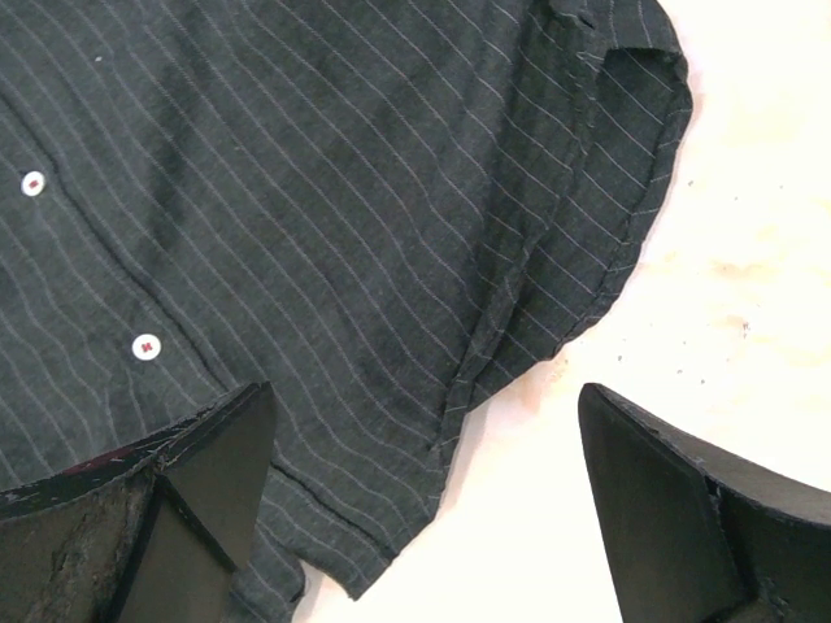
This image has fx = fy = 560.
1. With 0.04 m more along my pointing direction, would I still be short of the white button at 147,344?
1. Yes
2. No
1.
2. With 0.09 m more along my pointing direction, would I still be short of the shirt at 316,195?
1. No
2. Yes
2.
3. Which way is the white button at 147,344, left or right of the gripper jaws?
1. right
2. left
2.
4. Tell me if the tool tip is pointed at the shirt with no more than 0.03 m of miss.
1. Yes
2. No
2.
